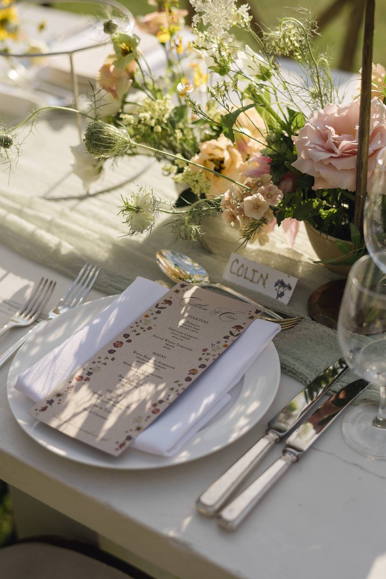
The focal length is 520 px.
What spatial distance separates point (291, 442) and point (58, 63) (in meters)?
1.25

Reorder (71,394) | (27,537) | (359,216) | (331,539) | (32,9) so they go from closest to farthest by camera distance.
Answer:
(331,539) < (71,394) < (359,216) < (27,537) < (32,9)

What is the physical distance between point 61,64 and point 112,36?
59 cm

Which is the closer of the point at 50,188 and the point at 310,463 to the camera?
the point at 310,463

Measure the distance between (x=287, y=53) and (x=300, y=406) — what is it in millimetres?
492

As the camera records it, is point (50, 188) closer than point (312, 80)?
No

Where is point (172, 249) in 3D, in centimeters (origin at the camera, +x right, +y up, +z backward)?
(-4, 7, -94)

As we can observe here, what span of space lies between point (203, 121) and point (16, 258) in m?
0.41

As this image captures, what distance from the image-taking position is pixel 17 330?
759 mm

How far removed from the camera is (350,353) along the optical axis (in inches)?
21.4

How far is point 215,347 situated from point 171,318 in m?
0.08

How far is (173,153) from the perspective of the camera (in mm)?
1008

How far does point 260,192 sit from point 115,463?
399mm

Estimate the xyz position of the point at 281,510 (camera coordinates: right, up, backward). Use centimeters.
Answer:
(9, -22, -51)

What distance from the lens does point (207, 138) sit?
935 millimetres

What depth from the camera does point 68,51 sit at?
3.80ft

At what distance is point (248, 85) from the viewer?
0.82m

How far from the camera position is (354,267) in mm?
530

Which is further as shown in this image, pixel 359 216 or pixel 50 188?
pixel 50 188

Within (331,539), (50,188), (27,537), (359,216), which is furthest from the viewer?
(50,188)

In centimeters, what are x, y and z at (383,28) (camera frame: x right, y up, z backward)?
(152, 207, -412)

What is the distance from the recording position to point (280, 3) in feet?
15.7

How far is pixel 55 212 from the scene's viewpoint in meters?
1.06
